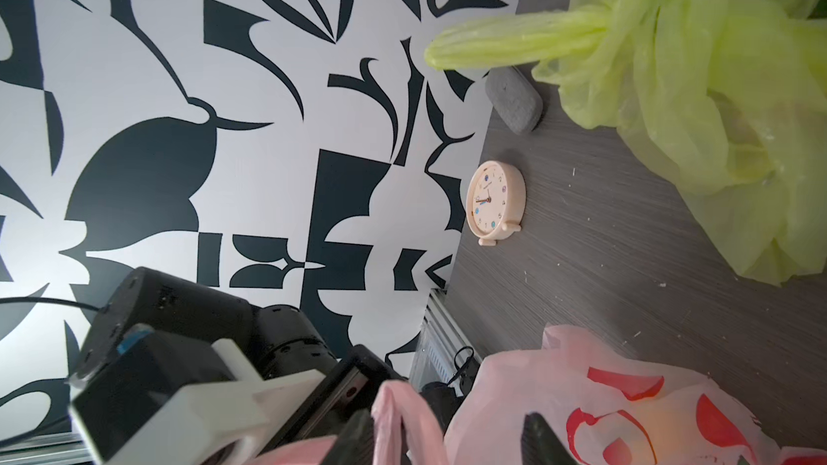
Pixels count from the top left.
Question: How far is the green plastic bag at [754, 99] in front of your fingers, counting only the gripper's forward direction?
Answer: approximately 10.2 cm

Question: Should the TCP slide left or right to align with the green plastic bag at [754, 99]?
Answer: right

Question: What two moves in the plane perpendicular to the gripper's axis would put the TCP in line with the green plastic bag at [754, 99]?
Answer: right 13.6 cm, up 7.3 cm

